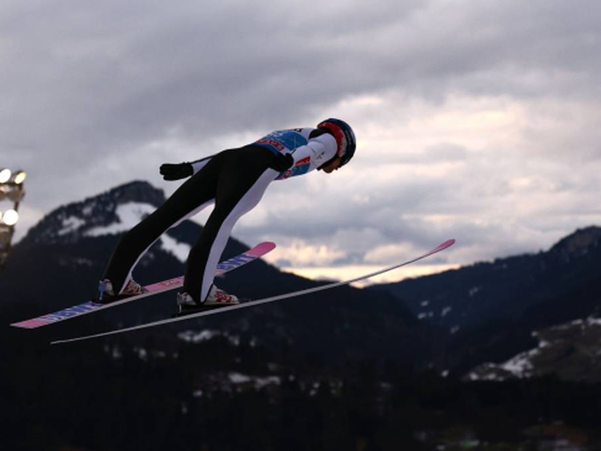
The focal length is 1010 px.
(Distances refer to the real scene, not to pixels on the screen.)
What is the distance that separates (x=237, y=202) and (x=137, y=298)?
1.66 m

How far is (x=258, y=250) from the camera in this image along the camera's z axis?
11.3 m

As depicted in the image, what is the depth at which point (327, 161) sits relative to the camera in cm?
871

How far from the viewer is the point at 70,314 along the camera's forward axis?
9.95m

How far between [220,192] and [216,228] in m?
0.30

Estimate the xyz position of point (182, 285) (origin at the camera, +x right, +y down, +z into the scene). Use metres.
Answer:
(-1.04, 0.53, 8.87)

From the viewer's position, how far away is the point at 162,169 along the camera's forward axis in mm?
8688

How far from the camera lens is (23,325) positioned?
9.44 m

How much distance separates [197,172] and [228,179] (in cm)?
52

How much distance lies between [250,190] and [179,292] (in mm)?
1118

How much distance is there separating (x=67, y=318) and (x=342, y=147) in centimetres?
321

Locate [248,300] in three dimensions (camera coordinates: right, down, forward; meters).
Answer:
(-0.46, 0.65, 8.80)

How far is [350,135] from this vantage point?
28.8 ft

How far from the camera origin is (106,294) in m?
8.94

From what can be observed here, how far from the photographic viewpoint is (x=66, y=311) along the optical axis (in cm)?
1001

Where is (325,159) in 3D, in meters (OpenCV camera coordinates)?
(0.21, -0.57, 8.65)

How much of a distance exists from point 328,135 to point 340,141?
4.7 inches

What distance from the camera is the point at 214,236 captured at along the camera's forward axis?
8358mm

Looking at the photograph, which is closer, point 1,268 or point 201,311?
point 201,311

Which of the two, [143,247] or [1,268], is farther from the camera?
[1,268]
